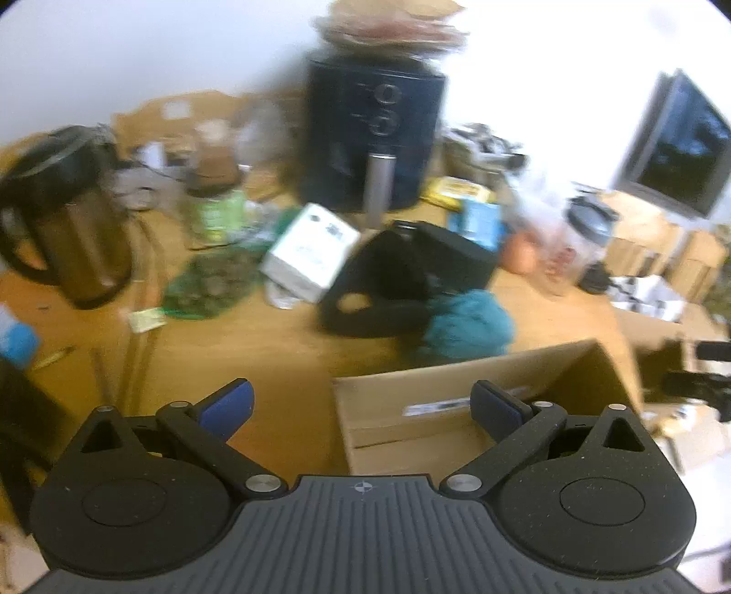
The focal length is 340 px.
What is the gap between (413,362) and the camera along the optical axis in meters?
0.42

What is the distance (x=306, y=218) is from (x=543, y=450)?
440mm

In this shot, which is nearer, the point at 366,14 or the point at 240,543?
the point at 240,543

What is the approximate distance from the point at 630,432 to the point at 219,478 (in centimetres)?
10.3

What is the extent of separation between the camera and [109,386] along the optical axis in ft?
1.08

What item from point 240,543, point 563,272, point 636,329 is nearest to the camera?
point 240,543

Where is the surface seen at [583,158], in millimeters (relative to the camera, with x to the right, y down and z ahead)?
(778, -509, 930)

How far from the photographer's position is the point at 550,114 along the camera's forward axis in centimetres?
80.8

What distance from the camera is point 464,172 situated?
25.78 inches

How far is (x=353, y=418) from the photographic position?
0.825 feet

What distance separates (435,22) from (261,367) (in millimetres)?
521

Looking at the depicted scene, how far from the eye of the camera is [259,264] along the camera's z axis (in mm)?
455

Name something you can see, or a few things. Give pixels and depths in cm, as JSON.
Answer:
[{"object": "ball", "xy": [466, 322], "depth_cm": 35.3}]

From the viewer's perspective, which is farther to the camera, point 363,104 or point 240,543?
point 363,104

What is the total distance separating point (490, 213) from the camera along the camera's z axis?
1.961ft

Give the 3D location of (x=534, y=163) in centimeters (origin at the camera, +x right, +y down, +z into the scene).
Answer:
(34.8, -28.1, 58.3)

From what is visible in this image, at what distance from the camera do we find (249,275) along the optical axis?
1.439ft

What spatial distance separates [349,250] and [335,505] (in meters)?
0.44
